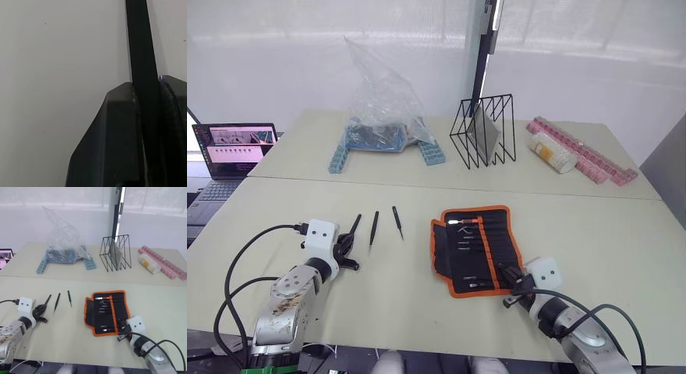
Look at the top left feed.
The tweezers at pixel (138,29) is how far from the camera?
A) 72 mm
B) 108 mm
B)
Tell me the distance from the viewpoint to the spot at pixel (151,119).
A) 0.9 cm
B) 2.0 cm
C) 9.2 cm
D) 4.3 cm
C)
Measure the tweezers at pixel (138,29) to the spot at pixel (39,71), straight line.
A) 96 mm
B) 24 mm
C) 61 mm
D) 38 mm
D)
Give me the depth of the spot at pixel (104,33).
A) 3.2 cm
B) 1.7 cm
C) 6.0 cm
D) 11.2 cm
D)
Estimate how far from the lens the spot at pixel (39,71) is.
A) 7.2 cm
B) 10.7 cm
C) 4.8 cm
B)
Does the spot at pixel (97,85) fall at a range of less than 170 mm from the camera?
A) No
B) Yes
B)
